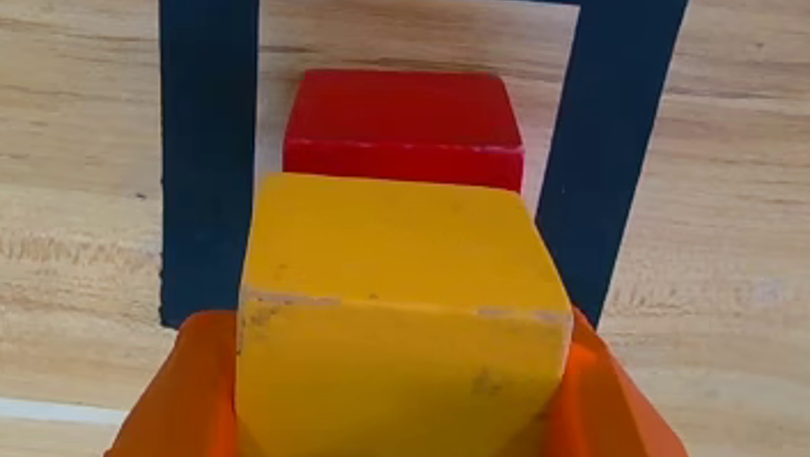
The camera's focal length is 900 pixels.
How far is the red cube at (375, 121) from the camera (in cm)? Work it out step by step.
True span ≈ 3.9 cm
Opposite edges: (291, 114), (519, 134)
Span in the image = √((519 - 291)² + (134 - 114)²) = 229 px
Distance from the camera = focal length × true span / span in the image = 900 × 3.9 / 229 = 15.3 cm
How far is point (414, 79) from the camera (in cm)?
17.6
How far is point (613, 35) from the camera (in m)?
0.177
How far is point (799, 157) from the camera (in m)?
0.187
